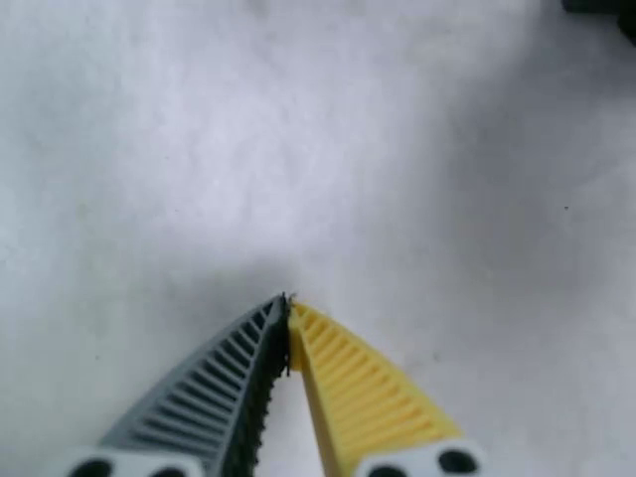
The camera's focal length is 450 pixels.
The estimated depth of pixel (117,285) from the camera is 5.3 inches.
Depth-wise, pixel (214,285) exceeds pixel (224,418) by 1.9 inches.
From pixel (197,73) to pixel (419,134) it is 2.8 inches.
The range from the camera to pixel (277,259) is 5.3 inches.
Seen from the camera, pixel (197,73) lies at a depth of 5.5 inches.
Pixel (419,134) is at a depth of 5.3 inches.
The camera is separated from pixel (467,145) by 5.3 inches.
